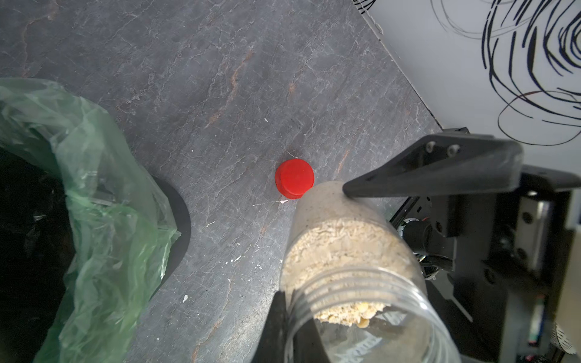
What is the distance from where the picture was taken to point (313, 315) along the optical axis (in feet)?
0.248

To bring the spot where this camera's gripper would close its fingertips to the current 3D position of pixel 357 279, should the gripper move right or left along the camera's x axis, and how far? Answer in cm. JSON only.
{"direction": "right", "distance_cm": 3.0}

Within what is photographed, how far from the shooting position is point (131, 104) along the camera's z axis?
33.6 cm

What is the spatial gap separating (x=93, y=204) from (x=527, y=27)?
2.033 feet

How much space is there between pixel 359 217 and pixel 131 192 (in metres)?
0.131

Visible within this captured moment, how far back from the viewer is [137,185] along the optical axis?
0.420 ft

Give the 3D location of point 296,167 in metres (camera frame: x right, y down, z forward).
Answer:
(0.014, -0.027, 0.369)

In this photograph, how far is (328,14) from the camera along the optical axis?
0.449m

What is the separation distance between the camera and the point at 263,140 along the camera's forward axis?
387 millimetres

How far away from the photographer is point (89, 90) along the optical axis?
323mm

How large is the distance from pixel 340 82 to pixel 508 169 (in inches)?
15.96

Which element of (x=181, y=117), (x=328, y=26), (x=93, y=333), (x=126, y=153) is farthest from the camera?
(x=328, y=26)

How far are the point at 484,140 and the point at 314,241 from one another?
0.320 ft

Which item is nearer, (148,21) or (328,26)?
(148,21)

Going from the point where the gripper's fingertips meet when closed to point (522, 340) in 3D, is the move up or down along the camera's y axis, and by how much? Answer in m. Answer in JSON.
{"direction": "down", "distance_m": 0.029}

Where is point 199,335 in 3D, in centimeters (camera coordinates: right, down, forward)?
(-14.6, 23.1, 33.1)

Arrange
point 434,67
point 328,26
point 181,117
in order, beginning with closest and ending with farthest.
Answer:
1. point 181,117
2. point 328,26
3. point 434,67

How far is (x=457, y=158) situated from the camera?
0.332ft

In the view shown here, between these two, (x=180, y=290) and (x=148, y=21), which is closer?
(x=180, y=290)

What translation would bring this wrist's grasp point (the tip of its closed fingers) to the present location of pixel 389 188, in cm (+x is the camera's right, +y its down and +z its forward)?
(5.6, -4.8, 1.8)

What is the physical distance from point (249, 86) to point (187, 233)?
273 millimetres

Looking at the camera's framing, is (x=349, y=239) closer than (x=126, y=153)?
Yes

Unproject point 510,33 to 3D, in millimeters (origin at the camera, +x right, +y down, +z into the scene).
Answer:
(397, -252, 363)

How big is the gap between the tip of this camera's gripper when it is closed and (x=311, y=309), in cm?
1.9

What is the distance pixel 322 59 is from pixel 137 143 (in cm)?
38.4

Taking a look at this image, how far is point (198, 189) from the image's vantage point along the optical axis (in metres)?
0.350

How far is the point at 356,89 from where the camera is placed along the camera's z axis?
450 millimetres
